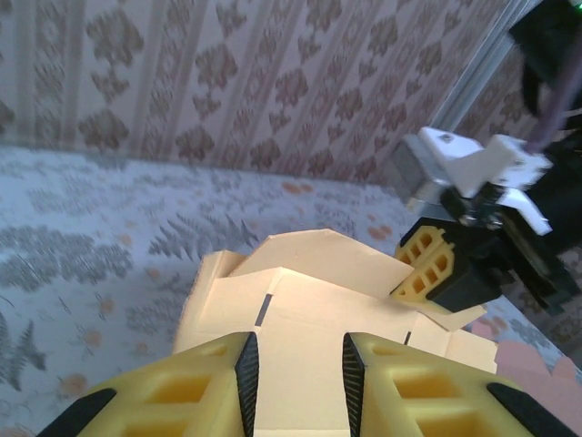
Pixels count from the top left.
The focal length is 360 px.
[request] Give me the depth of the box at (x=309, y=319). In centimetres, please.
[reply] 22.9
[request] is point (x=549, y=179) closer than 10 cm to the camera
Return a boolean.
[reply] False
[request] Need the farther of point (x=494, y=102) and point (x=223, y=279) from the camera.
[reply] point (x=494, y=102)
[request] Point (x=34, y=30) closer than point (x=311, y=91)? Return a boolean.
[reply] True
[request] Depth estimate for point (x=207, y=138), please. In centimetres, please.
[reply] 61.8
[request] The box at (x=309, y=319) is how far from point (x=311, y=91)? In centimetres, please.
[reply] 51.6
